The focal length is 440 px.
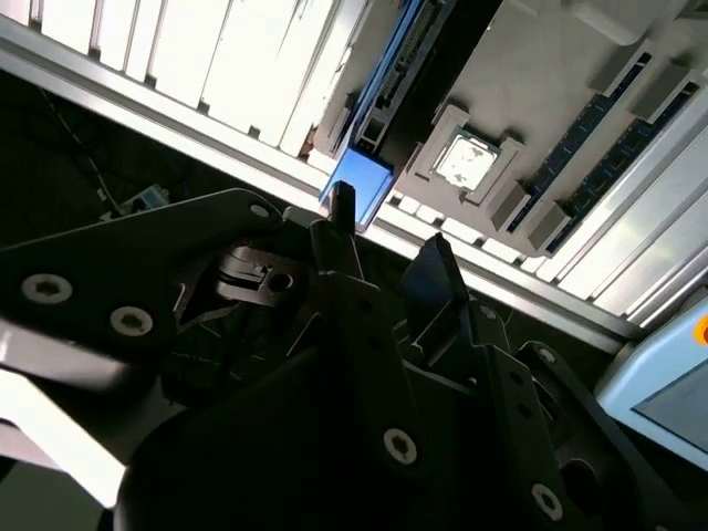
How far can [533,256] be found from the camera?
0.360 m

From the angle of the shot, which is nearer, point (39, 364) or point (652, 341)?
point (39, 364)

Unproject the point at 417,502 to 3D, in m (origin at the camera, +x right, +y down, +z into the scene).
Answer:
(0.010, 0.035, 0.064)

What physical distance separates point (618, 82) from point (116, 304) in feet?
1.000

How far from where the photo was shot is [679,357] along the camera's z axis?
372 millimetres

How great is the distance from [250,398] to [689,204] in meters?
0.390

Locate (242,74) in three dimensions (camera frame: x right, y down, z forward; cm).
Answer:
(-7.7, -13.2, 30.4)

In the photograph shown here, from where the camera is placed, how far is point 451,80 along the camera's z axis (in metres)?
0.154

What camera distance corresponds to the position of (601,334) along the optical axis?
40.9cm

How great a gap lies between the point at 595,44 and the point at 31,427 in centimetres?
33.7

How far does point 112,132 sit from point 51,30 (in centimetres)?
101.4

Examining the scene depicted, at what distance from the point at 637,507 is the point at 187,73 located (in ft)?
1.093

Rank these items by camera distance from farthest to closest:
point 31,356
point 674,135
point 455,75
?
1. point 674,135
2. point 455,75
3. point 31,356

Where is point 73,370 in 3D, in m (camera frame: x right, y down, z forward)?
(-0.040, 0.015, 0.062)

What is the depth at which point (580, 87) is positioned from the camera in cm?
29.0

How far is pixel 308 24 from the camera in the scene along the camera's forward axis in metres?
0.285

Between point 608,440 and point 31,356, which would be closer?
point 31,356

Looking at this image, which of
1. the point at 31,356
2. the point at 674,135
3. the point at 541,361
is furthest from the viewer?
the point at 674,135

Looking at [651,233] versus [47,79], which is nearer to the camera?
[47,79]

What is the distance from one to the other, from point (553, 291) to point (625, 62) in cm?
19.3

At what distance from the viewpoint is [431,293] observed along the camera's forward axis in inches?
5.47

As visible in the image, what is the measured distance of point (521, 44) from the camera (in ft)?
0.913

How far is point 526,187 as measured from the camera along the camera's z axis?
1.059 ft
